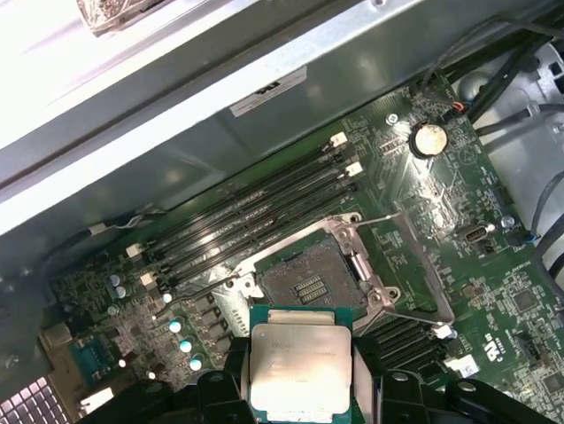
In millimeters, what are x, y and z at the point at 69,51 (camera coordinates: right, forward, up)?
(-160, 262, 121)

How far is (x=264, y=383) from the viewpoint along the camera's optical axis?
150 mm

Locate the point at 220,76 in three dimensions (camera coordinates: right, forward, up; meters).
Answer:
(-0.015, 0.086, 0.033)

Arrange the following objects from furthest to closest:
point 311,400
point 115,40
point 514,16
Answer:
1. point 115,40
2. point 514,16
3. point 311,400

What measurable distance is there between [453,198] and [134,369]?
248mm

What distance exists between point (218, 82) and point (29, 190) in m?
0.06

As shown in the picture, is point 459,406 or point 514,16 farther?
point 514,16

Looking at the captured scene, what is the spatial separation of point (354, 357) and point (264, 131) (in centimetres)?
11.3

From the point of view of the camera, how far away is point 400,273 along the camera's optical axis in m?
0.23

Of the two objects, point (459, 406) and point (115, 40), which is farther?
point (115, 40)

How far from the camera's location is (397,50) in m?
0.16

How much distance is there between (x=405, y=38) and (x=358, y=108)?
0.09 m

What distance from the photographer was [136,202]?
193 millimetres

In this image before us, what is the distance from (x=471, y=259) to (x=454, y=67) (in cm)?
13.2

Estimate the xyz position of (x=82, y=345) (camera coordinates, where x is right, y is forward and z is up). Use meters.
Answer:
(-0.138, 0.239, -0.093)

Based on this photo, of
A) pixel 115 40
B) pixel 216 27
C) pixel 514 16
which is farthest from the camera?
pixel 115 40

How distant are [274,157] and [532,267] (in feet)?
0.61

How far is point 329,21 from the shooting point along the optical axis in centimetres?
8.5

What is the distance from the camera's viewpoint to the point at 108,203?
0.543 ft

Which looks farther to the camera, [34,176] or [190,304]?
[190,304]

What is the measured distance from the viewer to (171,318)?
24.1 cm

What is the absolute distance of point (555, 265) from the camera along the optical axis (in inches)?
9.22

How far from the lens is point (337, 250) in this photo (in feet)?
0.76
